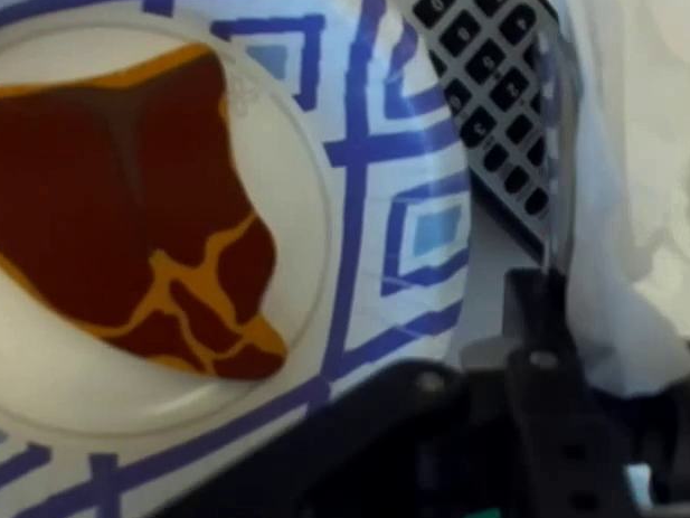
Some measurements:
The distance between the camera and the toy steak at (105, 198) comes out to 19.7 centimeters.
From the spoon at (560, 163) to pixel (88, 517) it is 13.0 centimeters.
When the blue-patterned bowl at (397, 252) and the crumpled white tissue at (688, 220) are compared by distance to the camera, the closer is the crumpled white tissue.
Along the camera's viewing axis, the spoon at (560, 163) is 15.1 centimeters out.
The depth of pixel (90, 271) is 19.9 centimeters.
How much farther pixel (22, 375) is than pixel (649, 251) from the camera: 5.6 centimeters.
